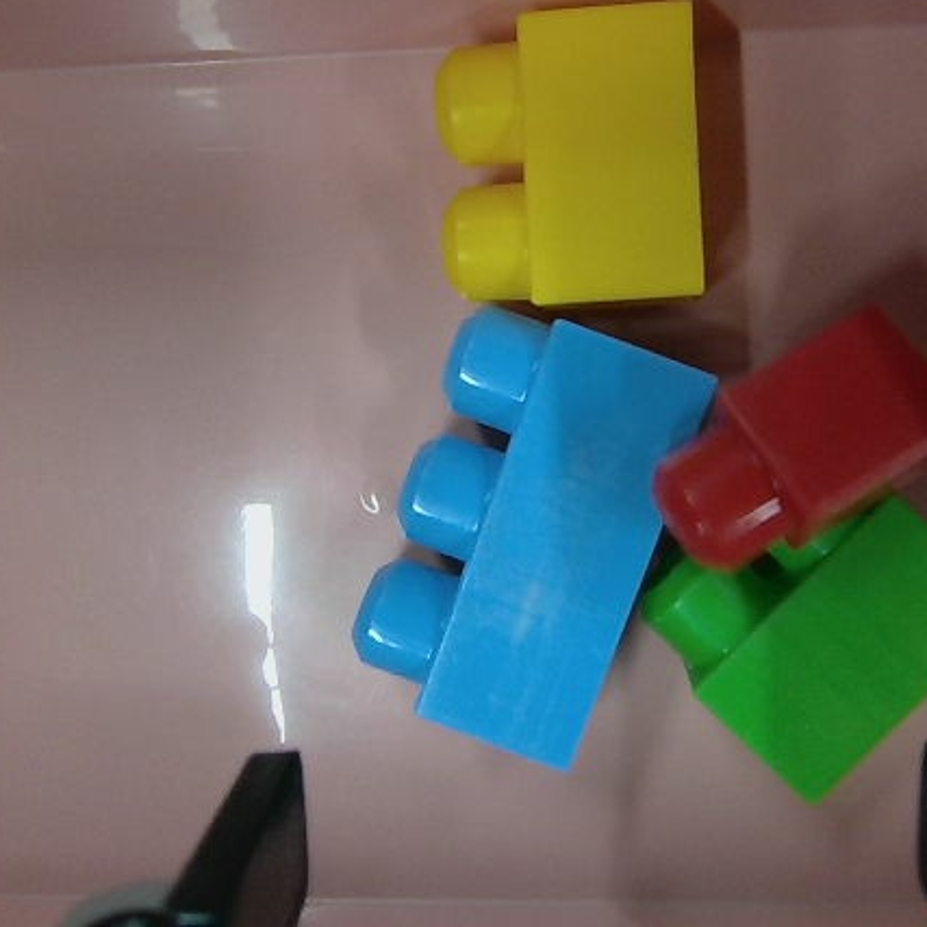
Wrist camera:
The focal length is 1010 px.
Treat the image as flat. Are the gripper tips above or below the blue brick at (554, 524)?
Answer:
The gripper tips appear below the blue brick at (554, 524) in the image.
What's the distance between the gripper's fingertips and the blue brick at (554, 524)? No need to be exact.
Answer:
Distance from the fingertips to the blue brick at (554, 524): 67 mm.
